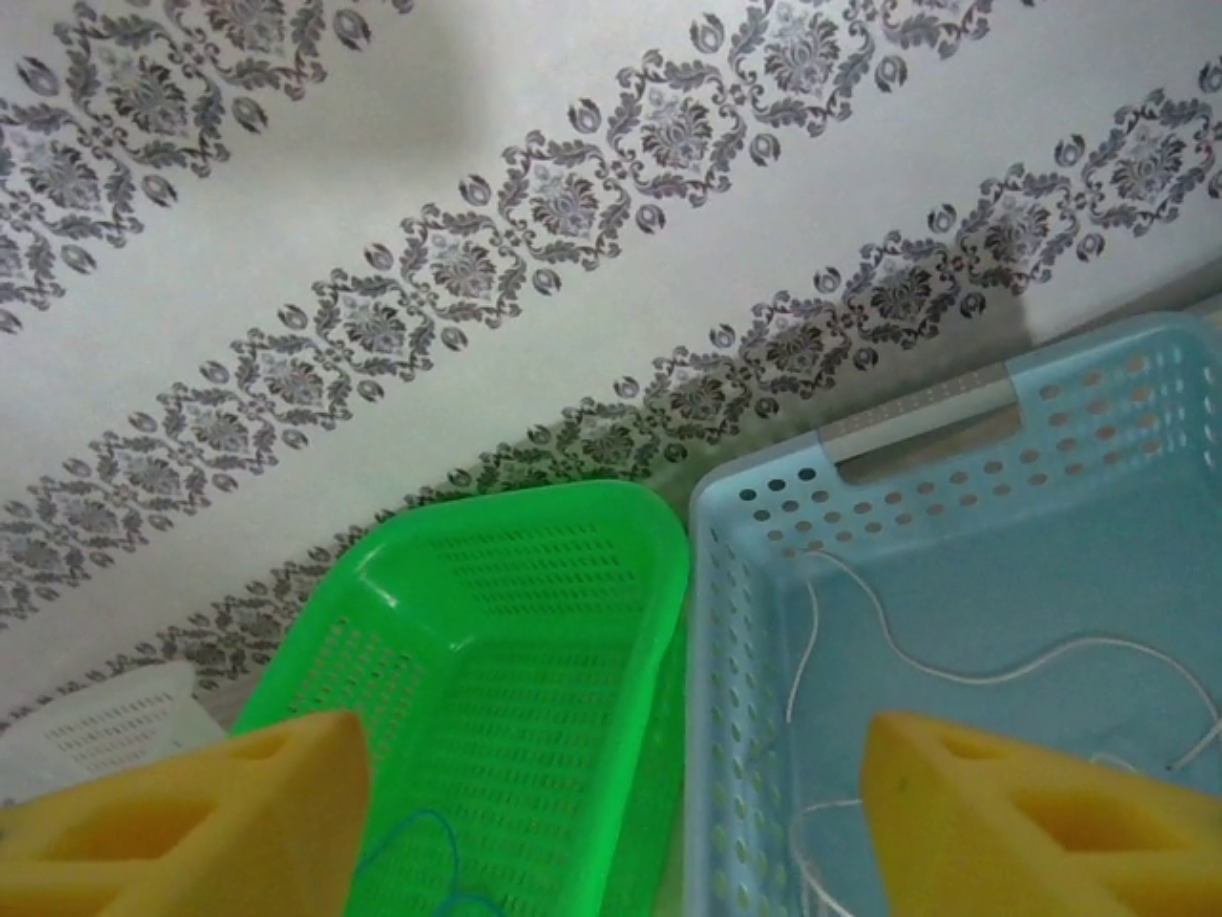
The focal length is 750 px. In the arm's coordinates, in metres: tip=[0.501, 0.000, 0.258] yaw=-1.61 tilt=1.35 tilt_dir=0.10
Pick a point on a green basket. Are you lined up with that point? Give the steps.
Green basket: pixel (493, 631)
Spot straight below the gripper: below the picture
Gap right in the picture ≈ -0.232 m
Gap up in the picture ≈ 0.252 m
Picture right, in the arm's axes = (cos(yaw), sin(yaw)) = (cos(-1.61), sin(-1.61)) = (-0.039, -0.999)
Picture up, in the arm's axes = (-sin(yaw), cos(yaw)) = (0.999, -0.039)
Move = gap right × picture right + gap up × picture up = -0.232 × (-0.039, -0.999) + 0.252 × (0.999, -0.039) = (0.261, 0.222) m
Target = tip + move = (0.501, 0.000) + (0.261, 0.222) = (0.762, 0.222) m
Length of the move = √(0.261² + 0.222²) = 0.343 m
Lined up (within 0.02 m)? 0.343 ≥ 0.02, so no
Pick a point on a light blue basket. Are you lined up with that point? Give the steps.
Light blue basket: pixel (1054, 533)
Spot straight below the gripper: below the picture
Gap right in the picture ≈ 0.084 m
Gap up in the picture ≈ 0.180 m
Picture right, in the arm's axes = (cos(yaw), sin(yaw)) = (cos(-1.61), sin(-1.61)) = (-0.039, -0.999)
Picture up, in the arm's axes = (-sin(yaw), cos(yaw)) = (0.999, -0.039)
Move = gap right × picture right + gap up × picture up = 0.084 × (-0.039, -0.999) + 0.180 × (0.999, -0.039) = (0.177, -0.091) m
Target = tip + move = (0.501, 0.000) + (0.177, -0.091) = (0.678, -0.091) m
Length of the move = √(0.177² + (-0.091)²) = 0.199 m
Lined up (within 0.02 m)? 0.199 ≥ 0.02, so no
